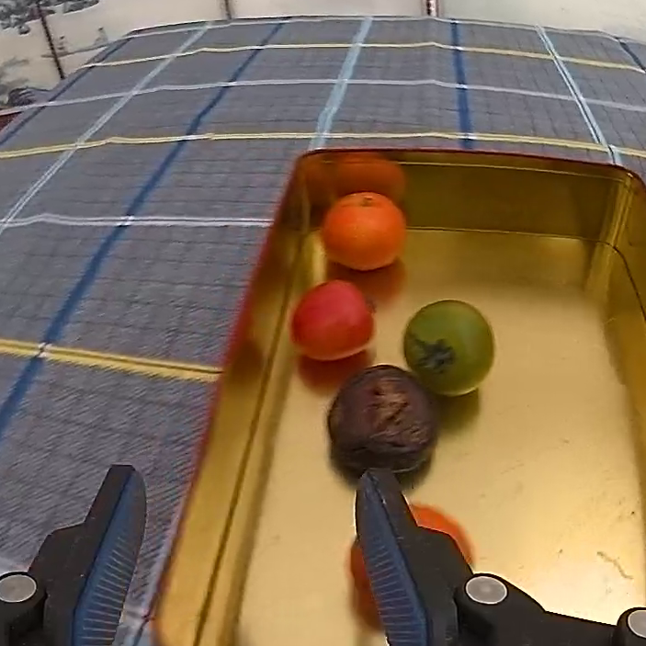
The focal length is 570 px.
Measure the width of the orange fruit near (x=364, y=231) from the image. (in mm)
Something like 41 millimetres.
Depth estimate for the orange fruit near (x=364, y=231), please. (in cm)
It's about 25.2 centimetres away.
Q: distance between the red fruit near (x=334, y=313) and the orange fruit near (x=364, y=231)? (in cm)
Roughly 5.4 centimetres in a straight line.
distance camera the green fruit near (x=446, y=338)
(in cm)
The green fruit near (x=446, y=338) sits about 19.5 centimetres away.
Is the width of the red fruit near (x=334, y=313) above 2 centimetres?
Yes.
